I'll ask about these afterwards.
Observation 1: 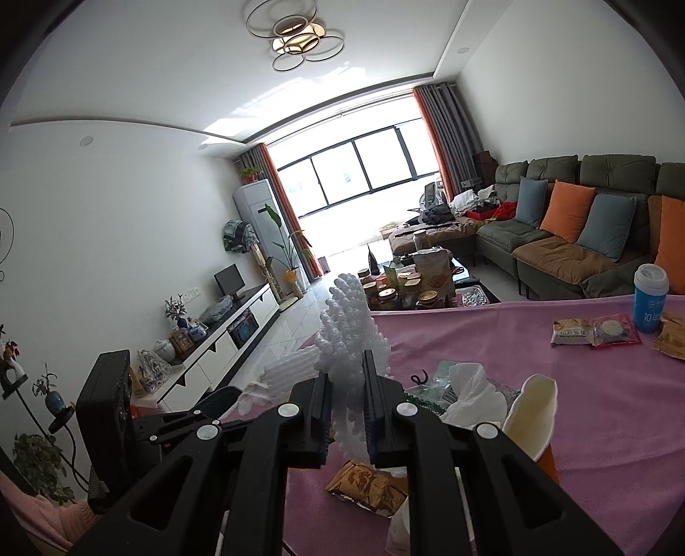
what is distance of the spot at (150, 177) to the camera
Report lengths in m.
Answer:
1.78 metres
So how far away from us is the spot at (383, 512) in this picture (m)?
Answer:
0.14 metres
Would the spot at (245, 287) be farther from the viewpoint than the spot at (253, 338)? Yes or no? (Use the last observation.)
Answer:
Yes
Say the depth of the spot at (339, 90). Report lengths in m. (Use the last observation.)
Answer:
2.37 metres
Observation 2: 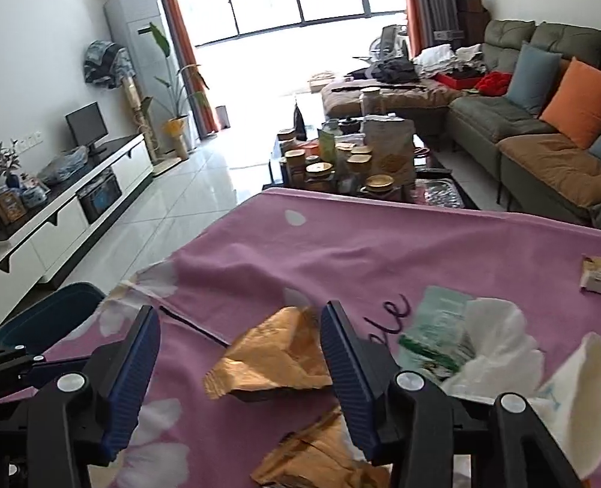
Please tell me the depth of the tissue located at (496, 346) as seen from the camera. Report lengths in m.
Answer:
0.17 metres
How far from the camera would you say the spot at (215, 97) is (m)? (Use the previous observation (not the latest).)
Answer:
1.57 metres
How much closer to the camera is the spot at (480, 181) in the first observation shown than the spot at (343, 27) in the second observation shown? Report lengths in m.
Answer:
1.22 metres
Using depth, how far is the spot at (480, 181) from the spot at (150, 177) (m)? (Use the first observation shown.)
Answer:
3.60 metres
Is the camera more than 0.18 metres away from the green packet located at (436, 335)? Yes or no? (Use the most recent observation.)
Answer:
Yes
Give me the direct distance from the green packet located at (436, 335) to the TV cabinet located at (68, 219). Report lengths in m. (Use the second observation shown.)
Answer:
1.99 metres
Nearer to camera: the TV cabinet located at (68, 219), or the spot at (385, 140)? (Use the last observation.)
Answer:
The spot at (385, 140)
